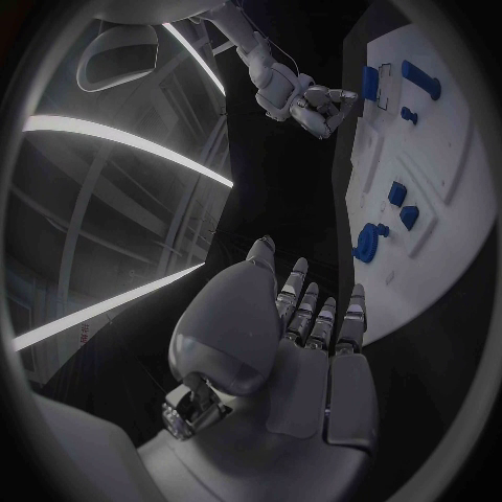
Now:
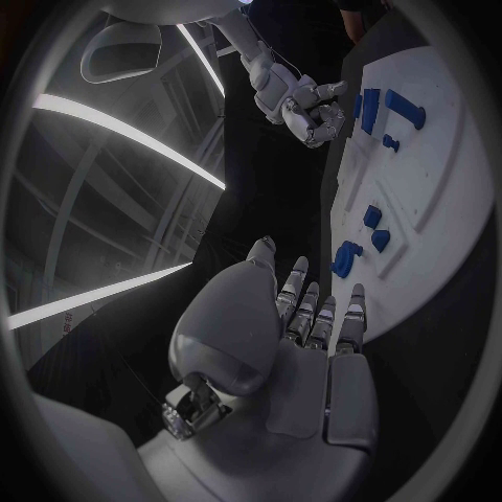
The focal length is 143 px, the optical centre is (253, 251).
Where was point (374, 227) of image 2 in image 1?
[400, 204]
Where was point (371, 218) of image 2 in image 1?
[397, 194]
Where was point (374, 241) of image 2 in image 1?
[404, 218]
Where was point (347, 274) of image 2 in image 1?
[372, 258]
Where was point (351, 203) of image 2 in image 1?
[370, 183]
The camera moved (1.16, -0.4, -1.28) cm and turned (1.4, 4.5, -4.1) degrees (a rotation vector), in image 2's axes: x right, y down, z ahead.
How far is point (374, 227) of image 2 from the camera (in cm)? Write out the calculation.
In image 1: (400, 204)
Lens distortion: too large to triangulate
Depth by eye: about 11.8 cm
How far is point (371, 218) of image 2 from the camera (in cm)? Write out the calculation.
In image 1: (397, 194)
Lens distortion: too large to triangulate
Depth by eye: about 11.5 cm
